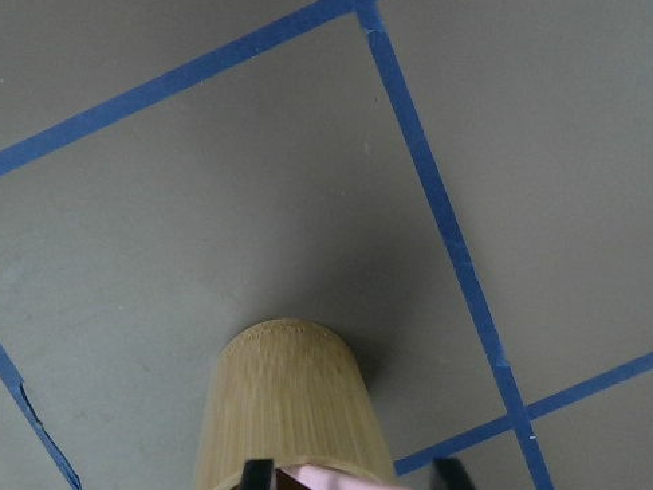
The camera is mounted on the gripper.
The distance from the camera to the point at (546, 325) is 33.6 centimeters.
A straight line from the point at (276, 305) to the point at (134, 181) would be 9.3 centimeters long.
Checking the point at (331, 435) against the point at (184, 438), the farther from the camera turns out to be the point at (184, 438).
